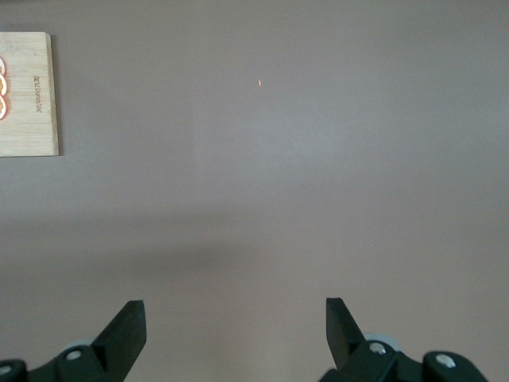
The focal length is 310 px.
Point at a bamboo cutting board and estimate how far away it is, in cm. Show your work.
Position in the image: (29, 134)
Opposite edges: (29, 32), (29, 155)
Apparent span = 155 - 32 = 123 px
True span ≈ 24.3 cm
Distance from the camera = focal length × true span / apparent span = 310 × 24.3 / 123 = 61.2 cm
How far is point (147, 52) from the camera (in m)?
0.622
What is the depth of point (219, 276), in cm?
66.2
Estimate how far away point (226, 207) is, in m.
0.650
